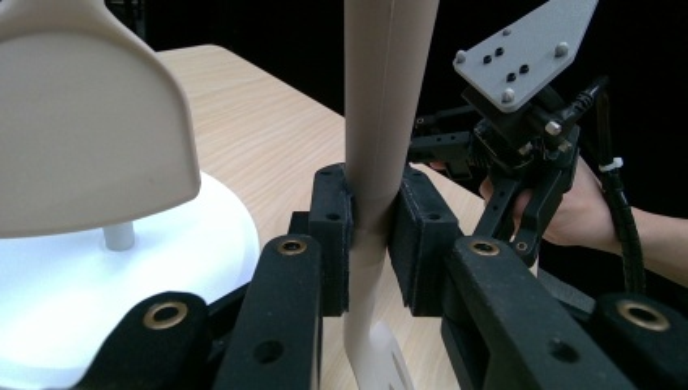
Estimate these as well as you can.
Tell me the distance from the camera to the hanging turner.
5.9 in
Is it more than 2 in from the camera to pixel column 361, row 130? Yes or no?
yes
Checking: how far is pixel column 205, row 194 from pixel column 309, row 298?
11.6 in
